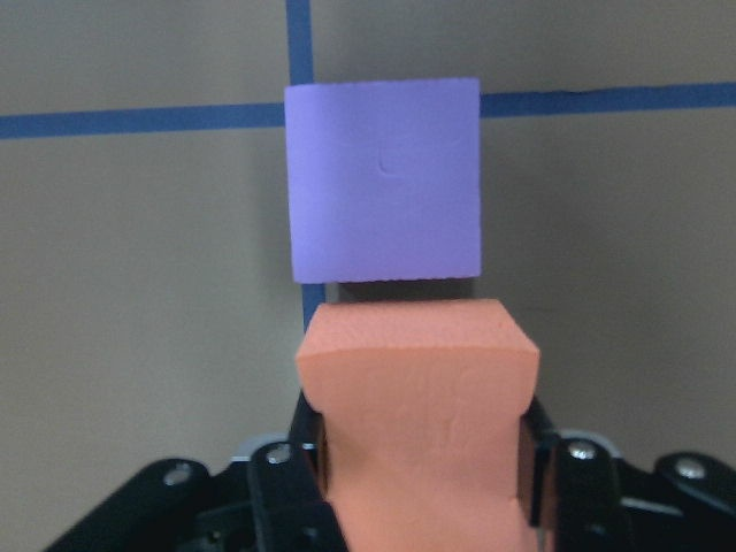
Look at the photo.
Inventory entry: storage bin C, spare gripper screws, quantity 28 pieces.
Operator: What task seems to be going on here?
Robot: Moving or placing blocks
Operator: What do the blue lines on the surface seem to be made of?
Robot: The blue lines seem to be made of adhesive tape.
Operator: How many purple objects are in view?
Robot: Just one
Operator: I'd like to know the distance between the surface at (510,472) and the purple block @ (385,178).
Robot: 8.9 centimetres
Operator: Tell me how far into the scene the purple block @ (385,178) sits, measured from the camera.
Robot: 16.4 centimetres
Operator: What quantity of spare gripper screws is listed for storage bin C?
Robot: The listed quantity is 28 pieces.
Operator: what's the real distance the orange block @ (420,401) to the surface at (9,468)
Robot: 22.1 centimetres
